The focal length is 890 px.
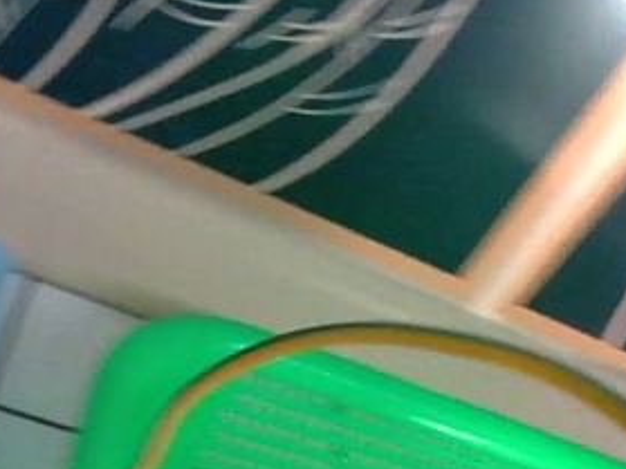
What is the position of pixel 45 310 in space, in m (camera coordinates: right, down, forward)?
(-0.147, 0.042, 0.497)

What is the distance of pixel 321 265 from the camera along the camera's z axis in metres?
0.514

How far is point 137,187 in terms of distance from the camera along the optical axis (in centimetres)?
48.3

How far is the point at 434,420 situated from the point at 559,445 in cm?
7.8

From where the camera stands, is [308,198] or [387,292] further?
[387,292]

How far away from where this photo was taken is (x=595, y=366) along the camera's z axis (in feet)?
1.848

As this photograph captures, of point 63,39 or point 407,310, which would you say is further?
point 407,310

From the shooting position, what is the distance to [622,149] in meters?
0.474

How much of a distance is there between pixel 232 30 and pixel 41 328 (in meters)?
0.191

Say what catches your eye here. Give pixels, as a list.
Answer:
- pale yellow wire [389,333]

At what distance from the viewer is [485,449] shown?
451mm

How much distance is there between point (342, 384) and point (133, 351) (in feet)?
0.349

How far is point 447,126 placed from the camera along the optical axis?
1.530 ft

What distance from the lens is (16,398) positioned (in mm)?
445

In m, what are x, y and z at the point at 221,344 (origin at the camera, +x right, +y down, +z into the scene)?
(-0.041, 0.050, 0.401)

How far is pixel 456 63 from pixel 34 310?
26.2 centimetres

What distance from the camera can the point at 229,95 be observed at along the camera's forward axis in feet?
1.496

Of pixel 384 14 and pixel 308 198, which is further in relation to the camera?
pixel 308 198
